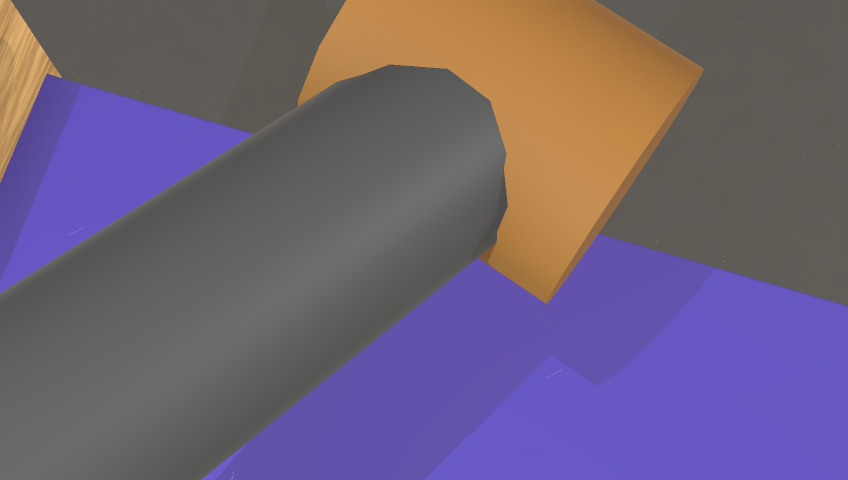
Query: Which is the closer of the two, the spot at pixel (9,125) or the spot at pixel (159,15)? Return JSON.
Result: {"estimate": "spot at pixel (9,125)"}
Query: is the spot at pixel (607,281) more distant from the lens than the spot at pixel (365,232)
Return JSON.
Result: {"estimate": true}
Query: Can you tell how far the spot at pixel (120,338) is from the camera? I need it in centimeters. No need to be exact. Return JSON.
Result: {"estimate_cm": 32}
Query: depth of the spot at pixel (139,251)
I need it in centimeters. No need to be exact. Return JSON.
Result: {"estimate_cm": 34}
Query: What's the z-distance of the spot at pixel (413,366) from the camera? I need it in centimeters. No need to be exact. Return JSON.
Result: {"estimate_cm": 90}
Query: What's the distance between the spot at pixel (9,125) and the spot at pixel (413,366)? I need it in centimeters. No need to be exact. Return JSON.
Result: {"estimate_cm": 37}
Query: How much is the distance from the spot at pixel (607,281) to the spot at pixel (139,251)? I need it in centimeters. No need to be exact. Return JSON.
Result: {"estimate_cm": 63}
